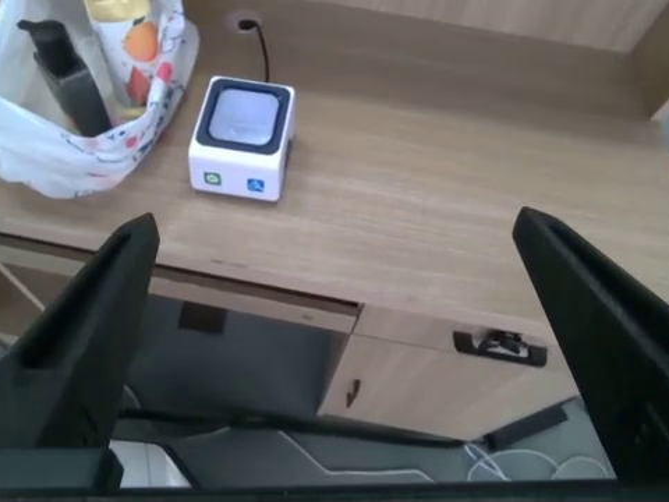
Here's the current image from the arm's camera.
viewer distance to the point at x=608, y=57 - 707 millimetres.
the point at x=137, y=151-to-point at x=17, y=306 depth gap - 518 millimetres.
camera-to-point at x=441, y=322 distance - 518 millimetres.
depth reading for the point at x=435, y=395 - 760 millimetres.
camera-to-point at x=609, y=216 distance - 543 millimetres.
the point at x=41, y=53 camera distance - 401 millimetres.
the point at x=17, y=306 → the point at x=608, y=57 length - 1215 millimetres.
